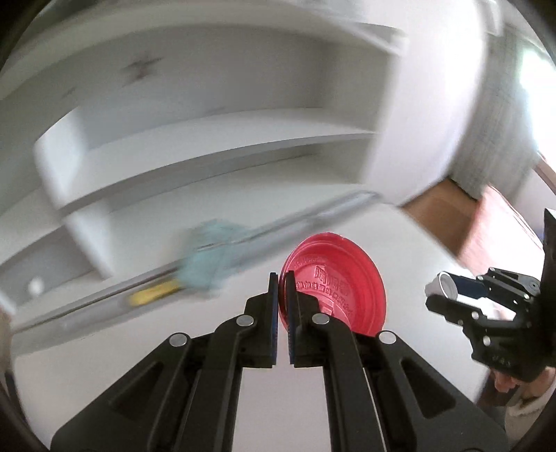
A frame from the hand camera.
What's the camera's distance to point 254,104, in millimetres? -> About 340 millimetres.
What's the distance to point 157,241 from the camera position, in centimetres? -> About 27.4 centimetres.
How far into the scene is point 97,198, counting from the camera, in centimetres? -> About 15.6 centimetres.
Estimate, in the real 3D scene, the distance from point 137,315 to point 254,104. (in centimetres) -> About 37.7 centimetres.
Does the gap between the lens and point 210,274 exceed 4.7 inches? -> Yep.
